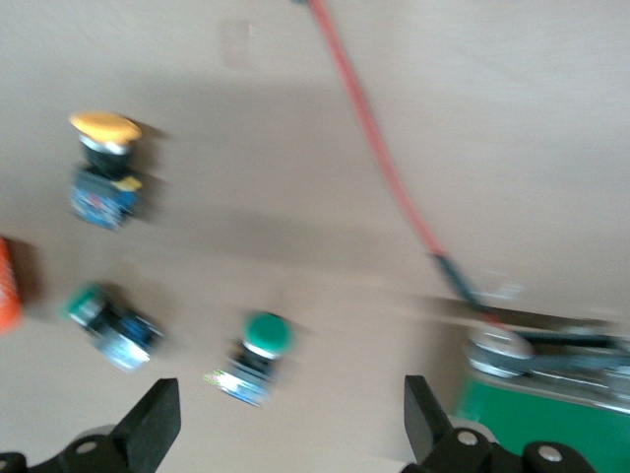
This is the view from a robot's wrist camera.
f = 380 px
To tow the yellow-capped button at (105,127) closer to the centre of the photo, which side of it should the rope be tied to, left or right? right
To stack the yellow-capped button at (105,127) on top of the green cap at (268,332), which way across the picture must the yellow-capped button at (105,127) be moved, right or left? right
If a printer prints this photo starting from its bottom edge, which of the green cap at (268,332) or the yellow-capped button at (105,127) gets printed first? the green cap
